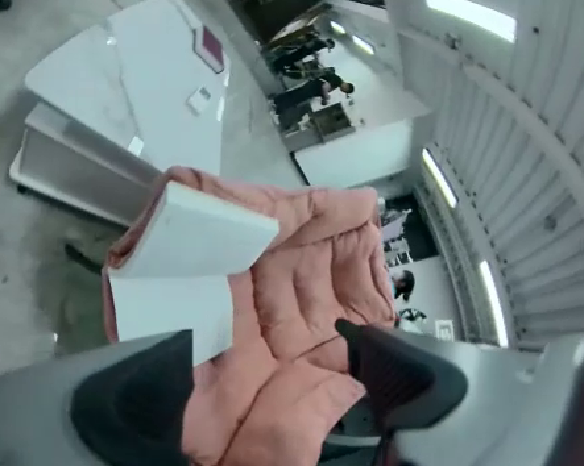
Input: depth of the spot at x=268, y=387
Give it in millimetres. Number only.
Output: 439
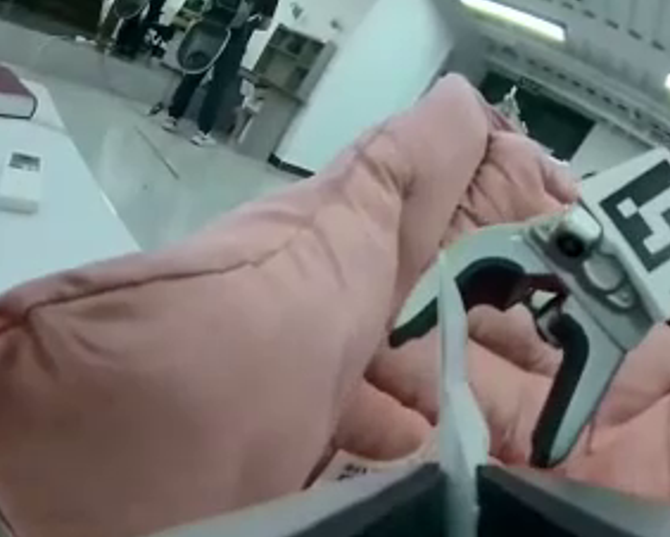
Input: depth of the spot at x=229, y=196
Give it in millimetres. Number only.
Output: 2180
